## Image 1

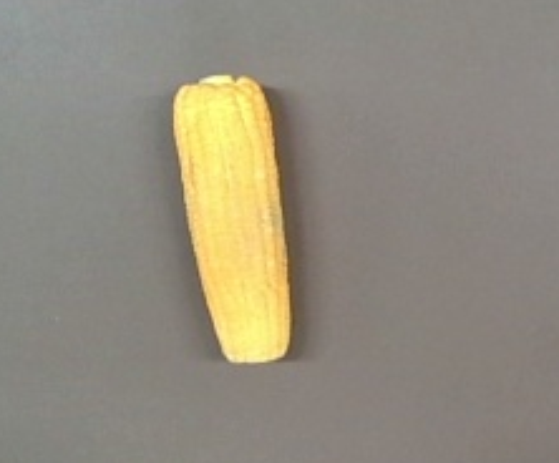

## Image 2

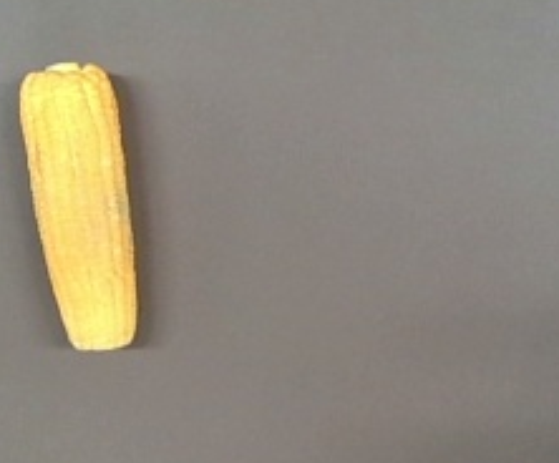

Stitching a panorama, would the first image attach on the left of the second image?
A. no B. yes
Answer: B
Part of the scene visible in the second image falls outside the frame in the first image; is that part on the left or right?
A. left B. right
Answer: B
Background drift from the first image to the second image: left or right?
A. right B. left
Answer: B
